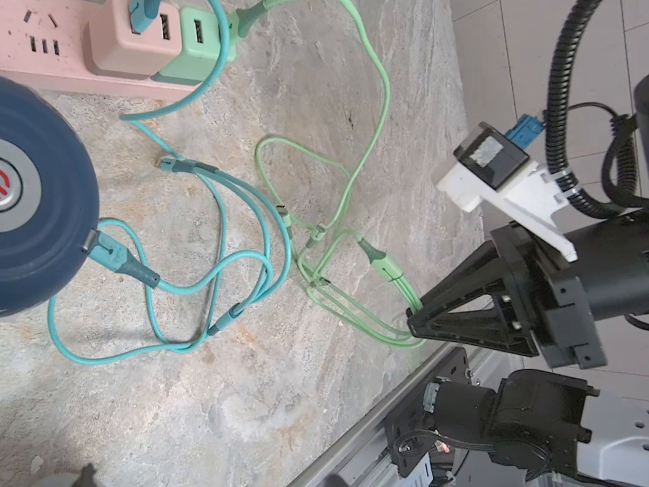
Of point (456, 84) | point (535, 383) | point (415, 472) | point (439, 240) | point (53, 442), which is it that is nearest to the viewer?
point (53, 442)

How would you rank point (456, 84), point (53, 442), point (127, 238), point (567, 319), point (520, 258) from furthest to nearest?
1. point (456, 84)
2. point (520, 258)
3. point (567, 319)
4. point (127, 238)
5. point (53, 442)

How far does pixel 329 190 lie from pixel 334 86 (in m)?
0.106

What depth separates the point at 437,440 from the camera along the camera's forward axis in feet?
1.737

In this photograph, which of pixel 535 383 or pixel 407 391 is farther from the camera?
pixel 407 391

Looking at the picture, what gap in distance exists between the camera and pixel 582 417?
1.472ft

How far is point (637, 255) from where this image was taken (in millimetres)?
308

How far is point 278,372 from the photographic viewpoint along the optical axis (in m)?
0.360

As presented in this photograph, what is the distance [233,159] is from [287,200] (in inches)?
2.72

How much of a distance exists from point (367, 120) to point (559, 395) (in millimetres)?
319

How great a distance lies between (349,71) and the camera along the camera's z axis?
0.474 meters

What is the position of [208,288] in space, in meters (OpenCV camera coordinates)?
(-0.091, 0.034, 0.306)

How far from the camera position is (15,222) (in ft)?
0.364

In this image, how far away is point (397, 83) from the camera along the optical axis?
553 mm

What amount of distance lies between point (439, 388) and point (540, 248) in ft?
0.877

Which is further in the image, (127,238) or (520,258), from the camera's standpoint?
(520,258)

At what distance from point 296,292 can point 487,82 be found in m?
0.519

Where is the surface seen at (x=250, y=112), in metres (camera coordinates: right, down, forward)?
(-0.067, -0.106, 0.353)

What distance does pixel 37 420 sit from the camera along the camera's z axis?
0.201m

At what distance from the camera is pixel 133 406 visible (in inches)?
9.83

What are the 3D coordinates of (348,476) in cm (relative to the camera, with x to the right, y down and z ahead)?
(1.9, 21.9, 42.3)

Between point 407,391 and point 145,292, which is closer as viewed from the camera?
point 145,292

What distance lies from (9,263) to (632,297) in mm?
346
